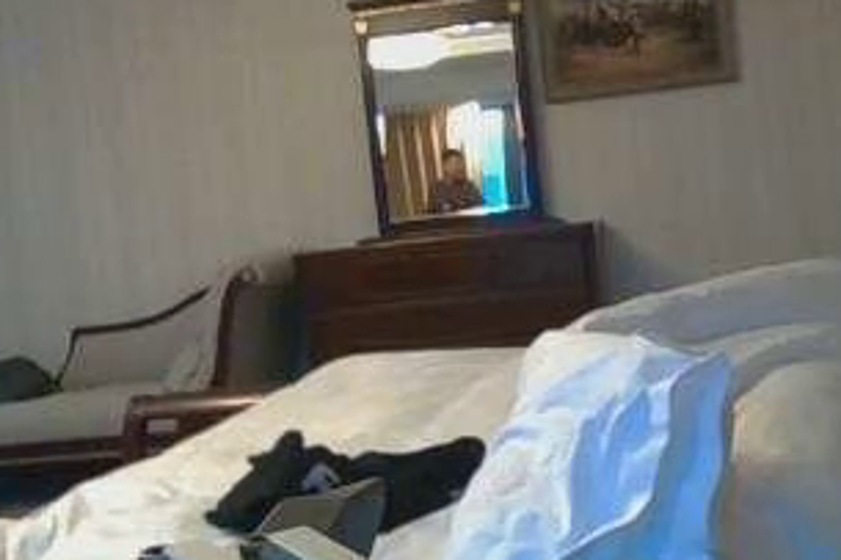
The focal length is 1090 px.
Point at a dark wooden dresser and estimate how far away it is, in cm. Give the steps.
Location: (475, 285)
Opposite edges: (301, 305), (597, 276)
Apparent span = √((597 − 301)² + (305 − 276)²) = 297 px
True span ≈ 111.7 cm
Depth = focal length × true span / apparent span = 1090 × 111.7 / 297 = 409.9 cm
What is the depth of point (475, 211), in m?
4.450
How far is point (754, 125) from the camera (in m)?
4.364
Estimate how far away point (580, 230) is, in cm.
396.5
